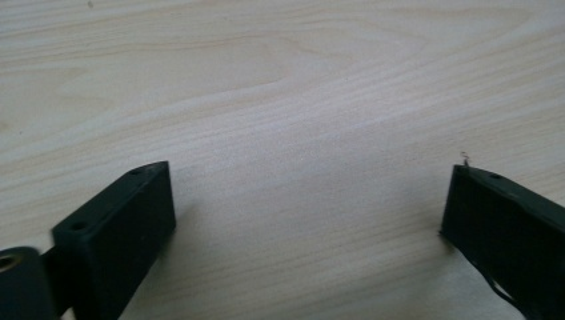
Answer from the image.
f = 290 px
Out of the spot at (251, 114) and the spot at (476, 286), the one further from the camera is the spot at (251, 114).
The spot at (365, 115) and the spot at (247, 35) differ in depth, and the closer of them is the spot at (365, 115).
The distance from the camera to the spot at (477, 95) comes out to 12.2 centimeters.
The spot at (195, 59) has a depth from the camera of 13.2 centimeters.
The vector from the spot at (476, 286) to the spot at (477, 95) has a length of 7.8 centimeters.
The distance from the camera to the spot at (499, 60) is 13.1 centimeters.
